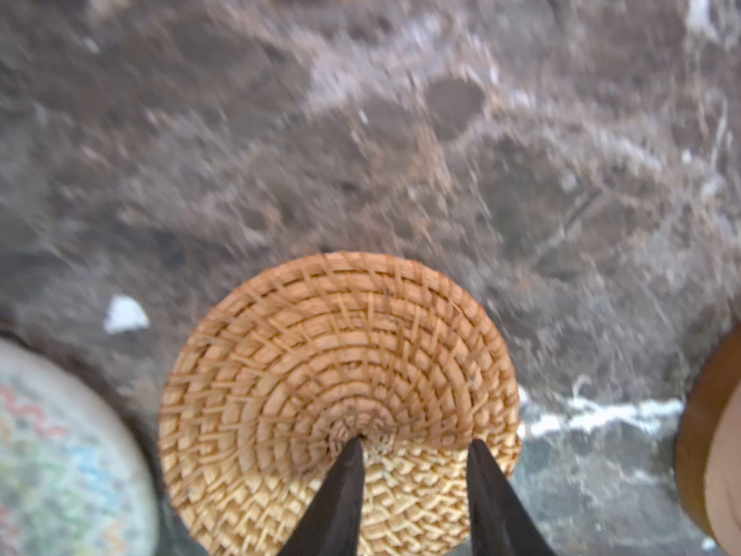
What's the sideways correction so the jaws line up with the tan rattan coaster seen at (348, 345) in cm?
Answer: Left by 1.9 cm.
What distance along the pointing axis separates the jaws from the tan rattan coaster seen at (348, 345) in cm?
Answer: About 1.0 cm.
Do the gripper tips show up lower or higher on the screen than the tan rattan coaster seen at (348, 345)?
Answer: Lower.
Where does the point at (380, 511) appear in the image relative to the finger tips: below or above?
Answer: Below.
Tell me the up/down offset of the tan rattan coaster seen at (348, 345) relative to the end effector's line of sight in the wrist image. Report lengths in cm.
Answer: Up by 3.0 cm.
